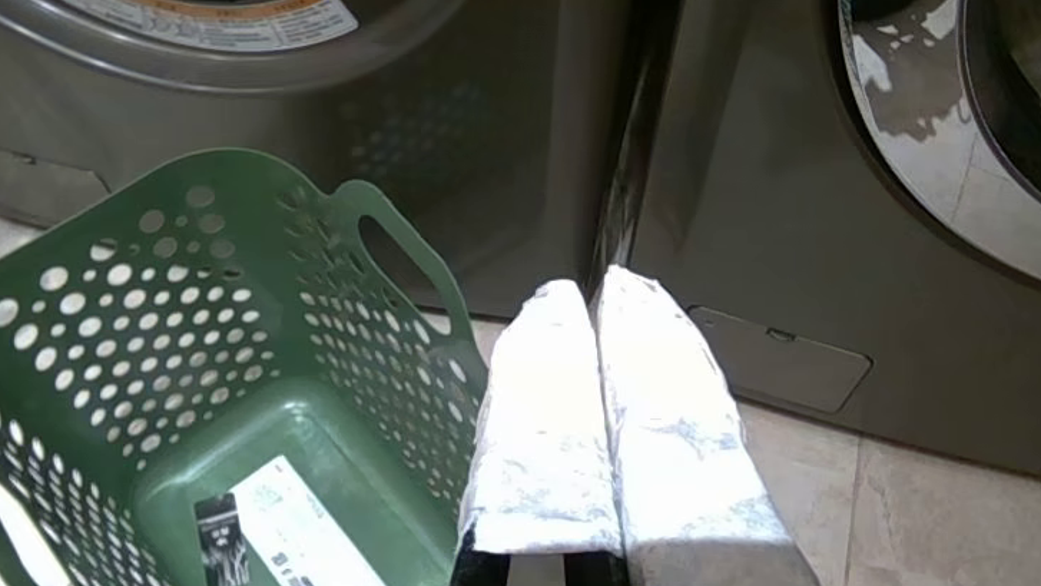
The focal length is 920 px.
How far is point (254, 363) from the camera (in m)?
0.88
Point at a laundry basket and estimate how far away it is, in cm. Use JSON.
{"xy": [191, 360], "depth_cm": 82.2}
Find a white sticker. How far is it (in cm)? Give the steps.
Position in the image: (324, 575)
Opposite edges: (277, 581), (342, 530)
Span in the image = √((342 - 277)² + (581 - 530)²) = 83 px
Real span ≈ 7.3 cm
Distance = focal length × real span / span in the image = 920 × 7.3 / 83 = 80.9 cm
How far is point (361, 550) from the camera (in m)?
0.85
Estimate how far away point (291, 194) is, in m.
0.71
